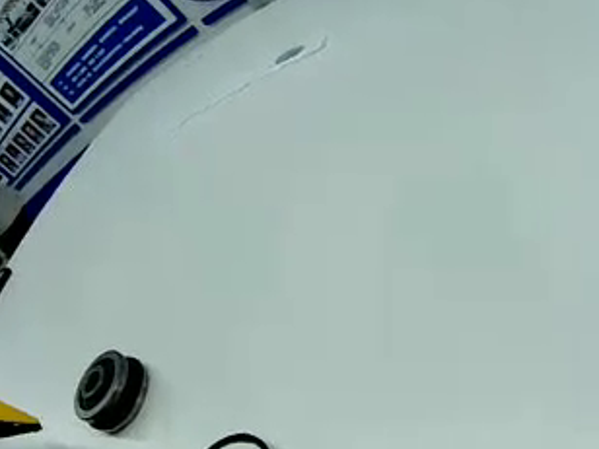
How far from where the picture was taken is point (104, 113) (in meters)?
2.538

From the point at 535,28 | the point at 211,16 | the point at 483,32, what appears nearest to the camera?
the point at 535,28

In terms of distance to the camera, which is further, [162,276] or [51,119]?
[51,119]

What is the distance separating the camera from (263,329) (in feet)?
0.565

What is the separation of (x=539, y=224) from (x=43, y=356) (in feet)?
1.171

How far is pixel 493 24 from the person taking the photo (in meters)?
0.265

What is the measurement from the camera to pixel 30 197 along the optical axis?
10.381 feet

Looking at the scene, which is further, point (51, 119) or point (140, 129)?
point (51, 119)

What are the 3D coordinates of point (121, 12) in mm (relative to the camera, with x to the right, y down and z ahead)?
(-937, -1281, 2000)

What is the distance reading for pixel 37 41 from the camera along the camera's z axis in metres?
2.101

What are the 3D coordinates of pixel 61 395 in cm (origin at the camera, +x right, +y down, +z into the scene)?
(-16.1, 11.1, 22.8)

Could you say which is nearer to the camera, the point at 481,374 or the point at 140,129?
the point at 481,374

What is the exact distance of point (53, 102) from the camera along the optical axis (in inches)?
96.76

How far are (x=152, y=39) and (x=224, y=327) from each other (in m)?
2.400

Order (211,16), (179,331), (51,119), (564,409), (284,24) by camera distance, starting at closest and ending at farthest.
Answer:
(564,409), (179,331), (284,24), (211,16), (51,119)

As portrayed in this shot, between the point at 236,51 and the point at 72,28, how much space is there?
2081mm

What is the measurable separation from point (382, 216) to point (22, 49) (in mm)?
2929

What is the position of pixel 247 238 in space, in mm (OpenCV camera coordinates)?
(-29, 7, 230)

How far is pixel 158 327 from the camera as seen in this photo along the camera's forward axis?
0.712 feet

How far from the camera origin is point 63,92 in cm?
240.2

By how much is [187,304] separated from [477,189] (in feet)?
0.521

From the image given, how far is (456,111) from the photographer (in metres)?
0.210

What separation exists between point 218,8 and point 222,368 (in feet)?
7.387
